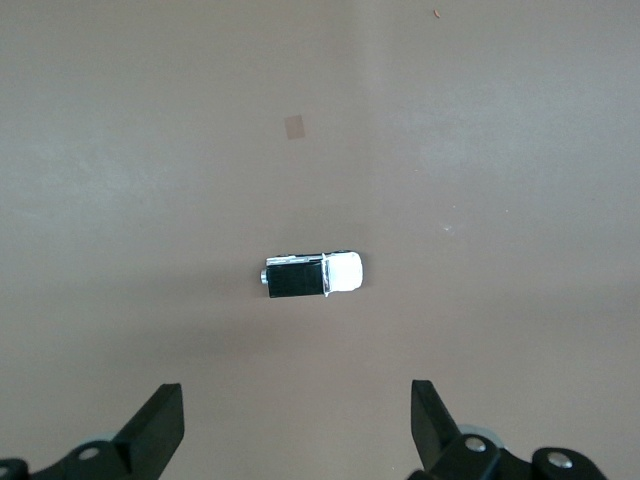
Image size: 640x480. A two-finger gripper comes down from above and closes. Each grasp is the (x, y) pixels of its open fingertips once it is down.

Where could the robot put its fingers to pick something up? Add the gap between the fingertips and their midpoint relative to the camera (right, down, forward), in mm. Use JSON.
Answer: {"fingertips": [[314, 297], [318, 245]], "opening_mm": 71, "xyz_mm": [-9, 37, 524]}

